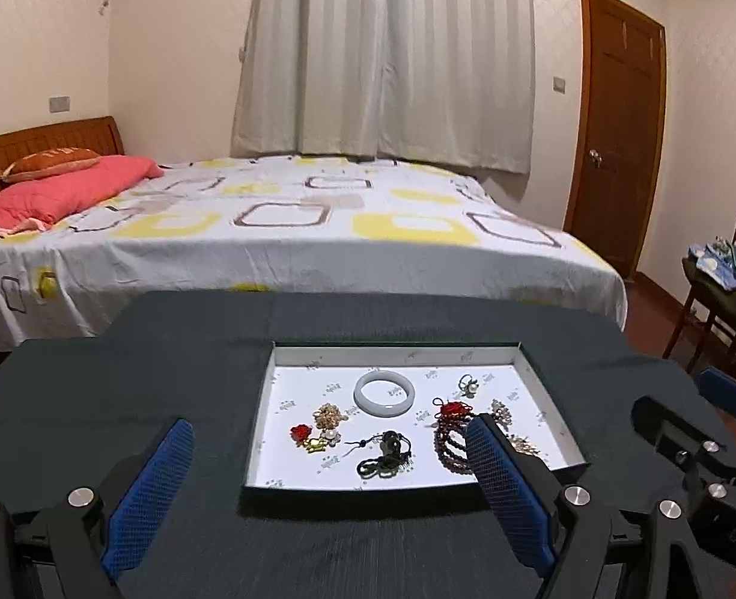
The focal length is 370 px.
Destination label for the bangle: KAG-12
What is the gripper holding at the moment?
Nothing; no object is held between its jaws.
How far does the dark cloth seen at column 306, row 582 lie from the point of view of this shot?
It's 21.7 centimetres away.
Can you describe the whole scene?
A shallow white tray of jewelry, including a pale bangle, beaded strands and small ornaments, sits on a dark cloth in a bedroom. Black gripper parts with blue pads reach in from the bottom of the view. Behind the tray are a bed with a patterned white sheet, pale curtains and a brown door.
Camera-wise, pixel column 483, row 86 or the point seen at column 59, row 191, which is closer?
It's the point seen at column 59, row 191.
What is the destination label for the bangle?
KAG-12
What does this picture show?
It shows a gripper in front of a shallow tray of assorted jewelry on a dark cloth, with a bed in the background.
